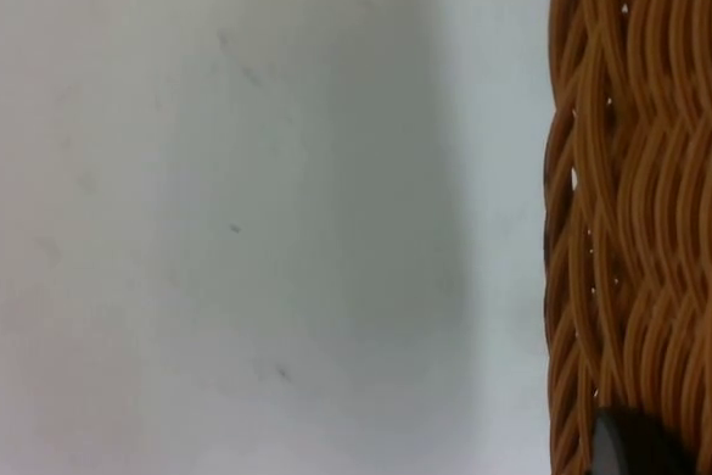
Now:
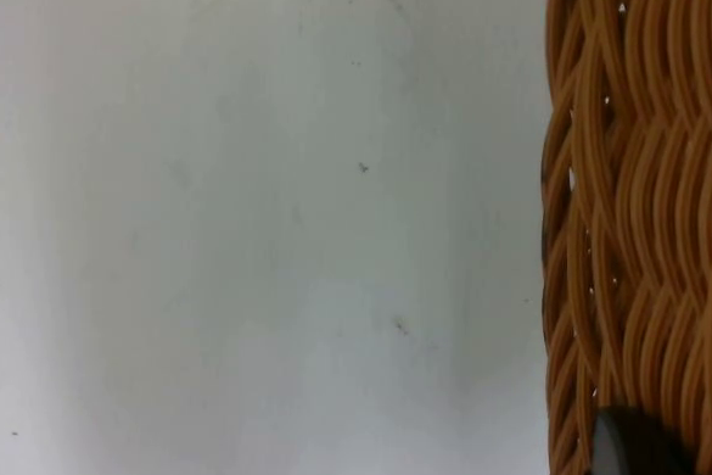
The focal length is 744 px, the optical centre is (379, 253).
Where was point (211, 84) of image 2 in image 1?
[80, 162]
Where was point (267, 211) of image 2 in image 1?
[142, 275]
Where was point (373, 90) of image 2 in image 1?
[238, 158]
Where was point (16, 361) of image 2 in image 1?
out of view
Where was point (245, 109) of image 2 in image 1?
[115, 182]
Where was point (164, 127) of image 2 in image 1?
[36, 204]
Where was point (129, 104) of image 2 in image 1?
[0, 186]
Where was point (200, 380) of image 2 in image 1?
[84, 440]
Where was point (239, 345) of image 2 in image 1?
[121, 403]
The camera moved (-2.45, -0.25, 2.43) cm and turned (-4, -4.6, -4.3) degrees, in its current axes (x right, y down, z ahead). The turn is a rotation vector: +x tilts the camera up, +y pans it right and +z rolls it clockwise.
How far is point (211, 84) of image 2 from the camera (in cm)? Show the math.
Same point in image 1: (80, 162)
Lens distortion: small
With the camera's turn undone = (80, 162) rotated by (4, 4.6, 4.3) degrees = (154, 92)
Parallax in x = 154 - 211 = -57 px
Pixels from centre = 154 - 379 = -225 px
Depth = (focal length * move right - pixels from centre * move ahead) / parallax = (744 * (-2.45) - (-225) * 2.43) / (-57) = (-1822.8 - (-546.75)) / (-57) = -1276.05 / (-57) = 22.4 cm
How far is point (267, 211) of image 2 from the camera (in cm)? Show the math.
Same point in image 1: (142, 275)
Lens distortion: small
With the camera's turn undone = (142, 275) rotated by (4, 4.6, 4.3) degrees = (207, 208)
Parallax in x = 207 - 267 = -60 px
Pixels from centre = 207 - 379 = -172 px
Depth = (focal length * move right - pixels from centre * move ahead) / parallax = (744 * (-2.45) - (-172) * 2.43) / (-60) = (-1822.8 - (-417.96)) / (-60) = -1404.84 / (-60) = 23.4 cm
